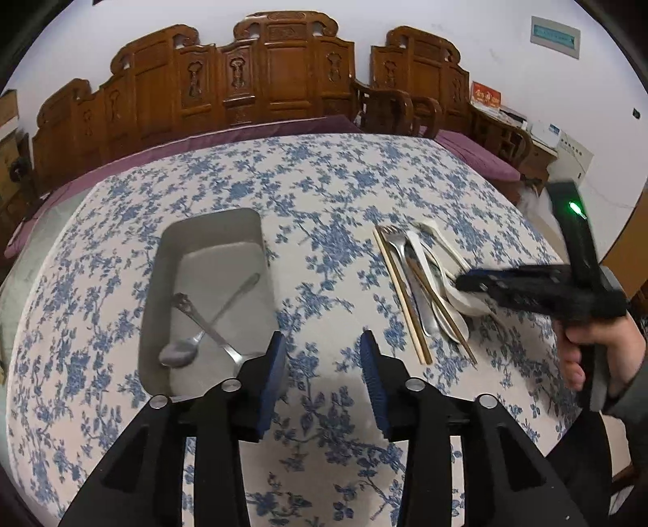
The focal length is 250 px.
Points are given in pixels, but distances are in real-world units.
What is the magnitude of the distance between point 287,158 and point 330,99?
0.863 m

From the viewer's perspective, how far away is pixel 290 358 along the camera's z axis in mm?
221

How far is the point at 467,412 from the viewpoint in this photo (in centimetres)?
6.1

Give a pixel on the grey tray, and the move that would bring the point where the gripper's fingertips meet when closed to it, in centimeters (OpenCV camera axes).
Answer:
[211, 243], offset (-14.6, -7.7, 16.9)

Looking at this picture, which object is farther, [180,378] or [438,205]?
[438,205]

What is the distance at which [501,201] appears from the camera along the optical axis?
0.460 meters

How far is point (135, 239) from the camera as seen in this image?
31.3 cm

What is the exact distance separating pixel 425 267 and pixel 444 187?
0.928ft

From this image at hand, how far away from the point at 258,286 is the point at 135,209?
0.342 m

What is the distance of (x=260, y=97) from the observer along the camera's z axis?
968 mm

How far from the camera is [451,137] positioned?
1086 mm

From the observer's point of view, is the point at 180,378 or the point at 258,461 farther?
the point at 180,378

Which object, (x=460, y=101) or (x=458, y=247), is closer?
(x=458, y=247)

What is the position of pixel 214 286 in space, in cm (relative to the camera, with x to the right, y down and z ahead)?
(-12.4, 1.2, 26.6)

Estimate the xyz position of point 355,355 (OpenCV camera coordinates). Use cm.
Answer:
(3.0, 7.5, 22.6)

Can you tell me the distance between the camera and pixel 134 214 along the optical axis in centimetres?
35.8

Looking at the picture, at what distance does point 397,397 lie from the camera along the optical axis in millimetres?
72

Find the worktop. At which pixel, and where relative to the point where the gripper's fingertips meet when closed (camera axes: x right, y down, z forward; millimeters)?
(324,182), offset (1, -202, 296)

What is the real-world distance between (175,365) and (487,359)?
322mm
